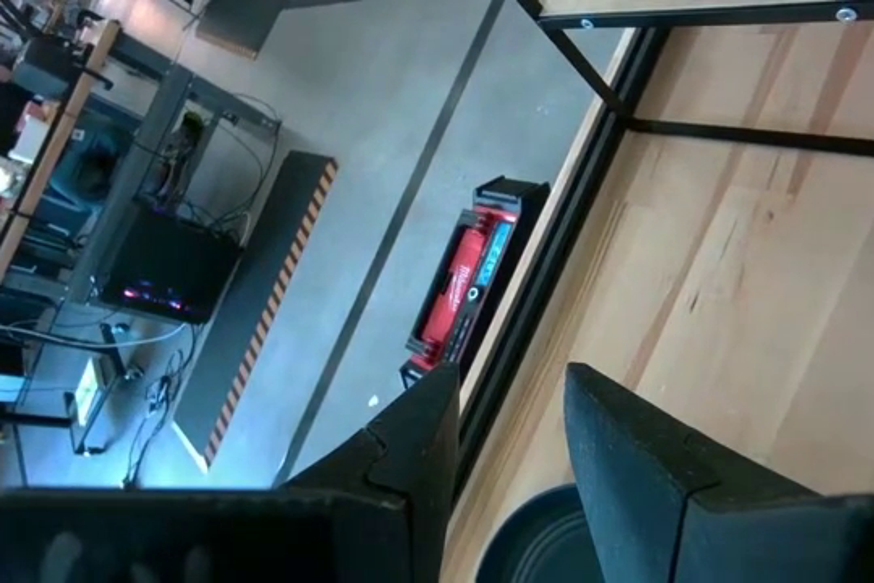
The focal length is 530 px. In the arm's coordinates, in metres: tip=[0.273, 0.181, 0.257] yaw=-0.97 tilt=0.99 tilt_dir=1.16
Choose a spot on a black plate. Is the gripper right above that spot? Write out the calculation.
Black plate: at (539, 551)
Spot straight below the gripper: (782, 482)
Offset right in the image ≈ -0.153 m
Offset up in the image ≈ -0.036 m
Image right, in the arm's axes = (cos(yaw), sin(yaw)) = (cos(-0.97), sin(-0.97)) = (0.565, -0.825)
Image up, in the arm's axes = (-sin(yaw), cos(yaw)) = (0.825, 0.565)
Move = offset right * image right + offset up * image up = -0.153 * (0.565, -0.825) + (-0.036) * (0.825, 0.565) = (-0.116, 0.106) m
Goal = tip + move = (0.273, 0.181) + (-0.116, 0.106) = (0.157, 0.287) m
Length of the move = sqrt((-0.116)^2 + 0.106^2) = 0.157 m
Lined up (within 0.02 m)? 0.157 >= 0.02, so no
